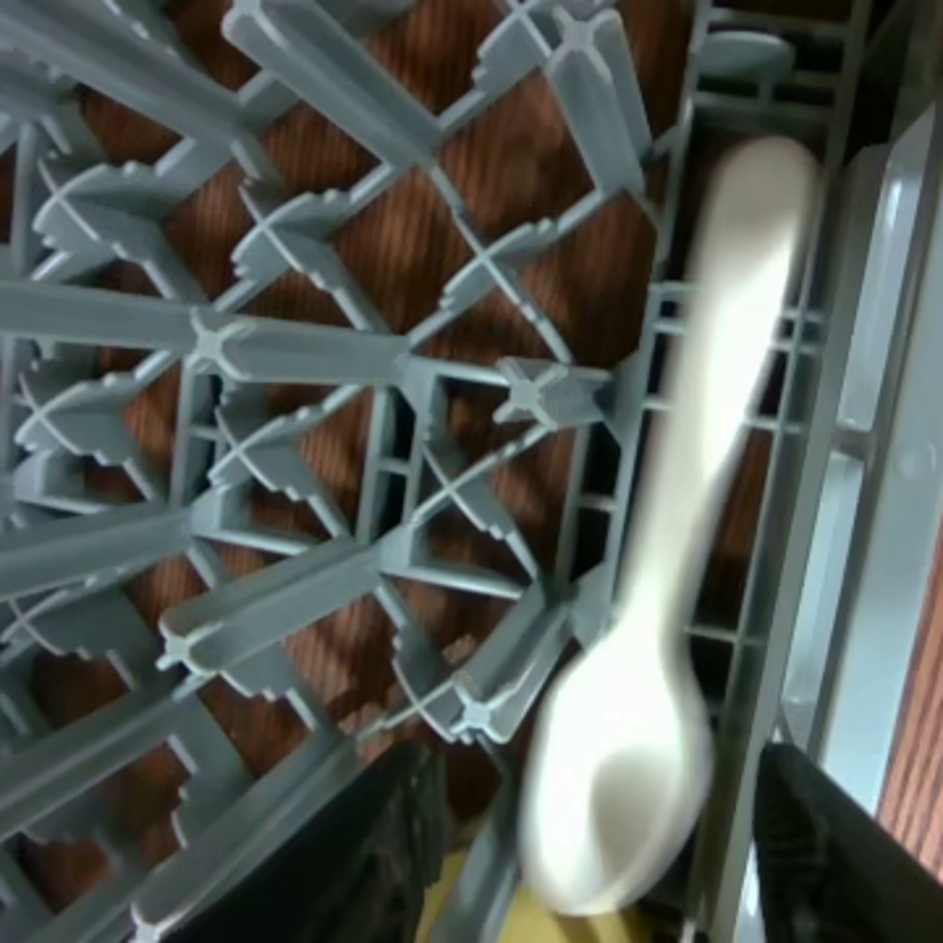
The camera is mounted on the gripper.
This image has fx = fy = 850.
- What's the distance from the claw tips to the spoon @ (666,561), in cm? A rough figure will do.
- About 11 centimeters from the spoon @ (666,561).
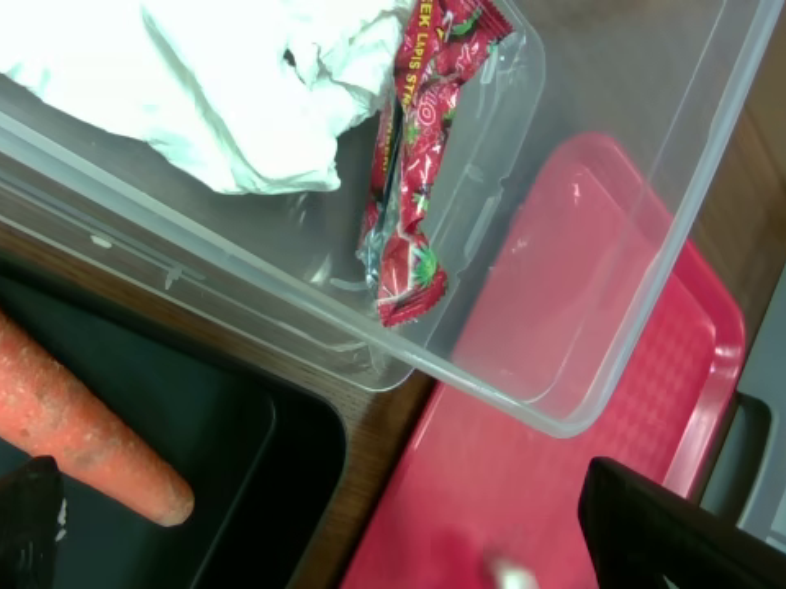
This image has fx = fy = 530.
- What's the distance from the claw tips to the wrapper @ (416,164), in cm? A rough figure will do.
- About 15 centimeters from the wrapper @ (416,164).
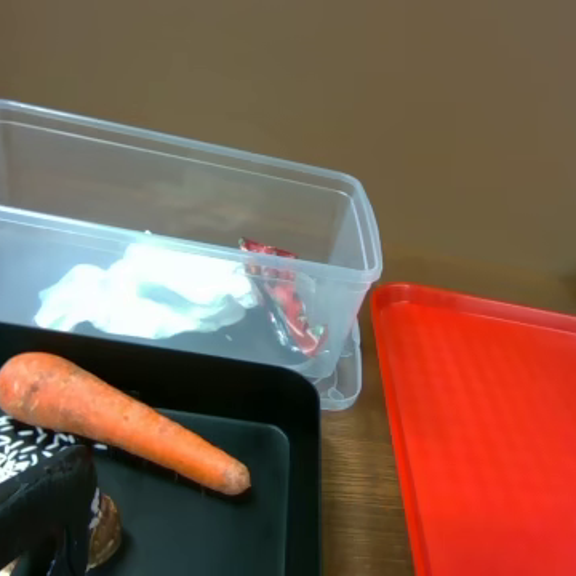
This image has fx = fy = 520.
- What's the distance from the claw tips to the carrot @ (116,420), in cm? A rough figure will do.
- About 22 centimeters from the carrot @ (116,420).
